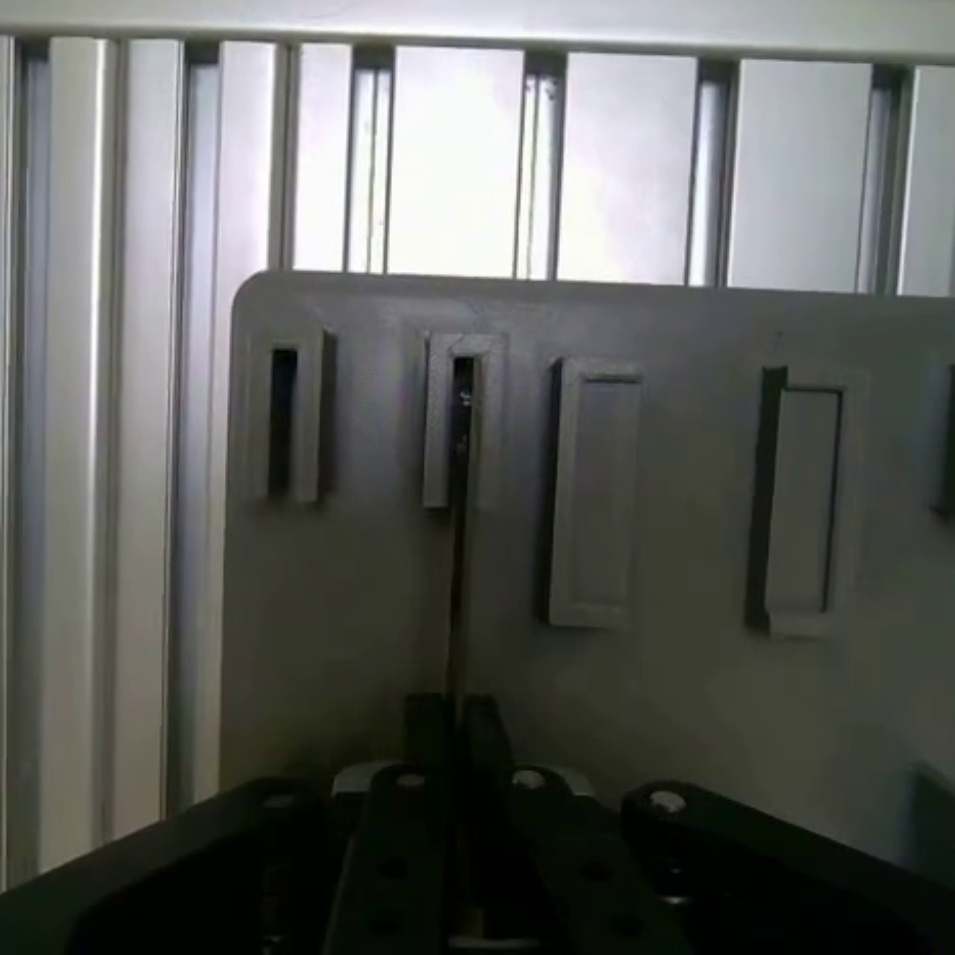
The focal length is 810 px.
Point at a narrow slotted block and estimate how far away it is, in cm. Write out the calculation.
Position in the image: (599, 417)
Edge pixels: (589, 625), (599, 360)
Size in pixels = √((599 - 589)² + (625 - 360)²) = 265 px
Physical size ≈ 5.7 cm
Distance = focal length · physical size / size in pixels = 810 · 5.7 / 265 = 17.4 cm
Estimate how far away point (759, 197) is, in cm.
18.4
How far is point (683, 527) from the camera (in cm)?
18.1
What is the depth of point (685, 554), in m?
0.181
